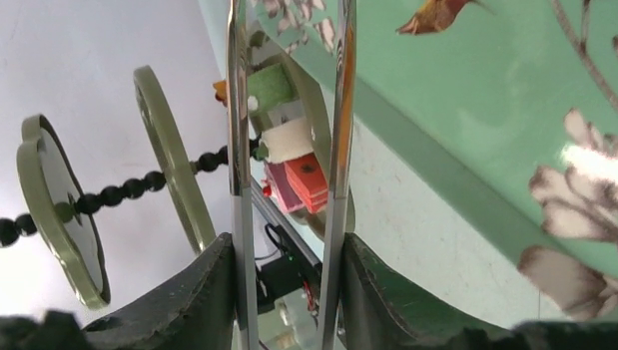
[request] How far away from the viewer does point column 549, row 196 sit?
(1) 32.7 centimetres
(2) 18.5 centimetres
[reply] (2)
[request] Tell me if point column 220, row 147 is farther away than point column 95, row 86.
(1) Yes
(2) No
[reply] (1)
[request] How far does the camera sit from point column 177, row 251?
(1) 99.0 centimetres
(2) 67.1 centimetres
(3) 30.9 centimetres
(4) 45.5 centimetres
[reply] (1)
